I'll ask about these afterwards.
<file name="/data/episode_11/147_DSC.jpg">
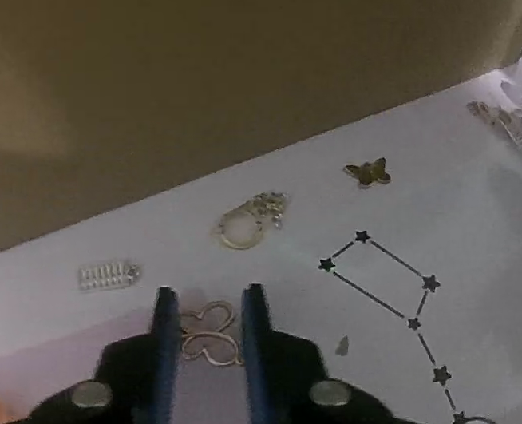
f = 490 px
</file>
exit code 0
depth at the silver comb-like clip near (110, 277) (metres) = 0.14
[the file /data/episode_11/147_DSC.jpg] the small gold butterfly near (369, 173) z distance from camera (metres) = 0.16
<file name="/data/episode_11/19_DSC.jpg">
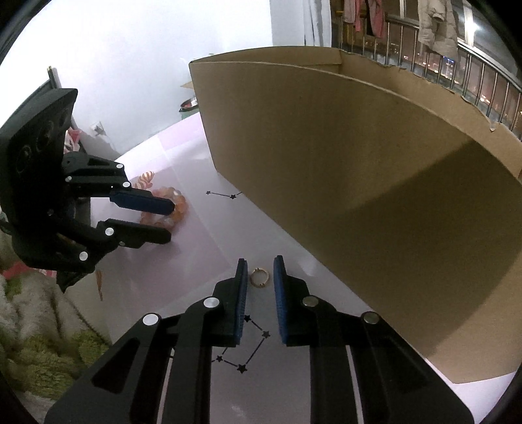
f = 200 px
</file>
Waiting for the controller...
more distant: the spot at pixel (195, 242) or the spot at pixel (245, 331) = spot at pixel (195, 242)
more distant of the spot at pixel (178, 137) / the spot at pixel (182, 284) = spot at pixel (178, 137)
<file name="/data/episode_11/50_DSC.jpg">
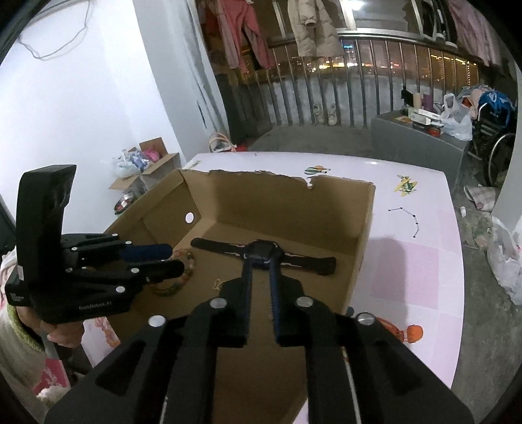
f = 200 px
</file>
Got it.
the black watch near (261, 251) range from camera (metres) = 0.26
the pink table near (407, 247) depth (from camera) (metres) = 0.22
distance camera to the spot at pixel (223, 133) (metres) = 1.38
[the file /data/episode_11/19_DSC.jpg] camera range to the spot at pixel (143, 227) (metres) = 0.15
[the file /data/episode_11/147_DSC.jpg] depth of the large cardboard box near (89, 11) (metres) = 0.09
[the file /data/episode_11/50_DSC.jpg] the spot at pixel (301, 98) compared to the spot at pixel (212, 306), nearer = spot at pixel (212, 306)
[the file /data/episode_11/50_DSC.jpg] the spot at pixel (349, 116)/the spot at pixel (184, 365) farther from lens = spot at pixel (349, 116)
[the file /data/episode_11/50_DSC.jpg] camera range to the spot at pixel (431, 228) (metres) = 0.22
